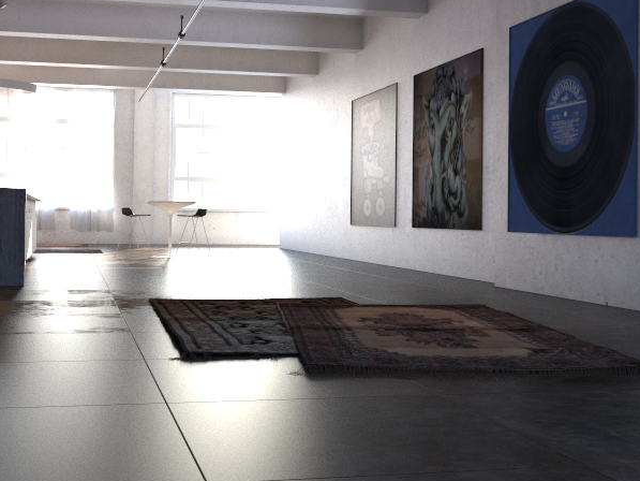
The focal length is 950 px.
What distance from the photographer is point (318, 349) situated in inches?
191

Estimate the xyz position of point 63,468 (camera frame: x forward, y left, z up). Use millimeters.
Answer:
(2658, 717, -637)

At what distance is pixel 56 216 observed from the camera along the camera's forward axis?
22.5m

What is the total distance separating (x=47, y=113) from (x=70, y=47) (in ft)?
18.7

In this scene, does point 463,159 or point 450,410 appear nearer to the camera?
point 450,410

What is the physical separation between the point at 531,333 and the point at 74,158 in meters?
18.5

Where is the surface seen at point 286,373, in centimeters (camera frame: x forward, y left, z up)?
(435, 15, -60)

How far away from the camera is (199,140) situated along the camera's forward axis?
23.7 m

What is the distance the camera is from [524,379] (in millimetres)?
4303

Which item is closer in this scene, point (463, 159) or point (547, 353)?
point (547, 353)

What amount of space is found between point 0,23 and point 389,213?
21.5 feet

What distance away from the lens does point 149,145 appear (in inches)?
903

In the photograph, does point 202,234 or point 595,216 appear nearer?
point 595,216

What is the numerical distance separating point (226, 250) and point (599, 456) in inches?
658

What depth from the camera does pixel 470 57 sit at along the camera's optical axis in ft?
37.3

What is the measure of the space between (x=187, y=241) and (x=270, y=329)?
17.9 m

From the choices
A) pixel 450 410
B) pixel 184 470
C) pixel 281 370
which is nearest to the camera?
pixel 184 470

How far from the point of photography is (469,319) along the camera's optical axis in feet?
21.4

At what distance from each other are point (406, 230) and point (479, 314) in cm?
660

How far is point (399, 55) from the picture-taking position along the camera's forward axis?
13.8 meters

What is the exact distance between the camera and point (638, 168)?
25.2 feet

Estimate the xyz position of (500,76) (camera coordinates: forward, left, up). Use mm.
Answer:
(10098, -1907, 1737)

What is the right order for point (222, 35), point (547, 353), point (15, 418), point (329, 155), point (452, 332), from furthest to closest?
point (329, 155)
point (222, 35)
point (452, 332)
point (547, 353)
point (15, 418)
